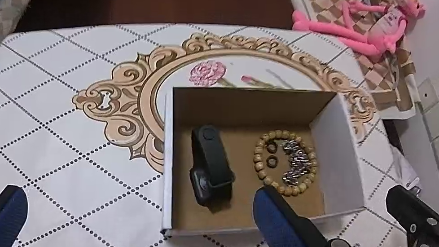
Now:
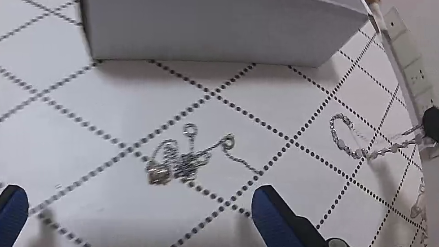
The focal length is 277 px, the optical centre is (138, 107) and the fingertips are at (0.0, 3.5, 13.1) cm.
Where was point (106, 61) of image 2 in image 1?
[173, 237]
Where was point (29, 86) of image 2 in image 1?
out of view
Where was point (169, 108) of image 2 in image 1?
out of view
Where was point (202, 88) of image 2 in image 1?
out of view
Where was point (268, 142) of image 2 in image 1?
out of view
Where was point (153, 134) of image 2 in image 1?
out of view
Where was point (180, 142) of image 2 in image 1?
out of view
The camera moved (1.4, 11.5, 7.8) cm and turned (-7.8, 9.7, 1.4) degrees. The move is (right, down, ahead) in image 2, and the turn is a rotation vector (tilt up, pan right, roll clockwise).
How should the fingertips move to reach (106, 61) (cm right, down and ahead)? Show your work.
Same point in image 1: (173, 237)
Lens distortion: too large to triangulate
Depth by eye ≈ 17.2 cm
Right of the camera = (x − centre x) × depth / focal length = (106 − 138) × 17.2 / 277 = -2.0 cm
Down from the camera = (y − centre y) × depth / focal length = (61 − 107) × 17.2 / 277 = -2.9 cm
Offset = (right, down, depth) − fingertips = (-2.0, -2.9, 17.2) − (0.0, 3.5, 13.1) = (-2.0, -6.4, 4.1) cm
Between the fingers? no
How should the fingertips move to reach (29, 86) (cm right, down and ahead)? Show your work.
Same point in image 1: out of view, so can't triangulate
Depth by eye ≈ 16.1 cm
Right of the camera ≈ -6.7 cm
Down from the camera ≈ -1.2 cm
Offset = (right, down, depth) − fingertips = (-6.7, -1.2, 16.1) − (0.0, 3.5, 13.1) = (-6.7, -4.7, 3.0) cm
Between the fingers? no
